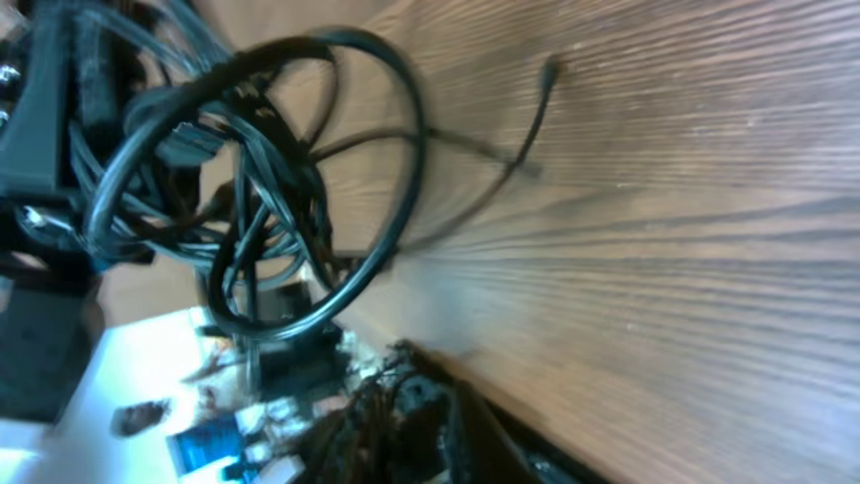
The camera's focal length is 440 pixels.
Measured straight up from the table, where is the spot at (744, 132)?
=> Its height is 0.000 metres.
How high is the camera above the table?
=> The camera is at 0.214 metres.
